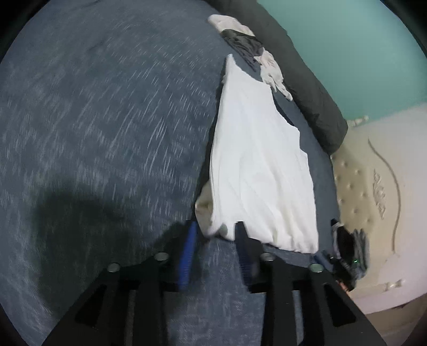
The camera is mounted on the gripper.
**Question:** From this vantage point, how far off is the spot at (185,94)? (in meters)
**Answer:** 0.173 meters from the camera.

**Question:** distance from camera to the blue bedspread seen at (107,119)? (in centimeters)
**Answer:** It's roughly 10.2 centimeters from the lens.

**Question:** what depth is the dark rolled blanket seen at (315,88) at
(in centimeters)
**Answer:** The depth is 74.4 centimeters.

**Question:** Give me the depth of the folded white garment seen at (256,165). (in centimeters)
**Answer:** I'd say 21.1 centimeters.

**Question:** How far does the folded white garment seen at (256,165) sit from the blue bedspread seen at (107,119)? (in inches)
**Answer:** Roughly 7.1 inches in a straight line.

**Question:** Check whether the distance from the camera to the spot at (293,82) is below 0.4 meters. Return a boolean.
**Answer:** false

